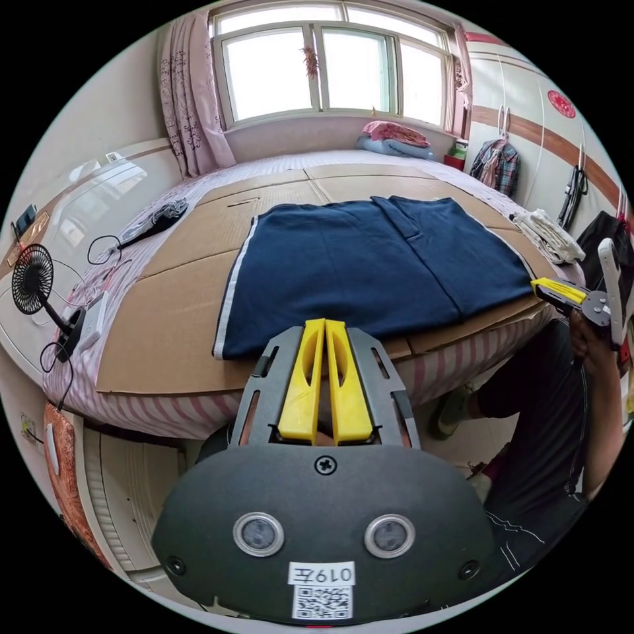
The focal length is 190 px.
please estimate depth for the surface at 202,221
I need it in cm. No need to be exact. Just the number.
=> 63
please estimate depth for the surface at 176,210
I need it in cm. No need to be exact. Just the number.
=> 77
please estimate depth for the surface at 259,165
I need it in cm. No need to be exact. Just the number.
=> 153
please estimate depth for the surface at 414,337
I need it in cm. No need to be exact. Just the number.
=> 26
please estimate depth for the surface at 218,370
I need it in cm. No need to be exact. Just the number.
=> 25
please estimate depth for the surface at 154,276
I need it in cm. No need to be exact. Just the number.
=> 42
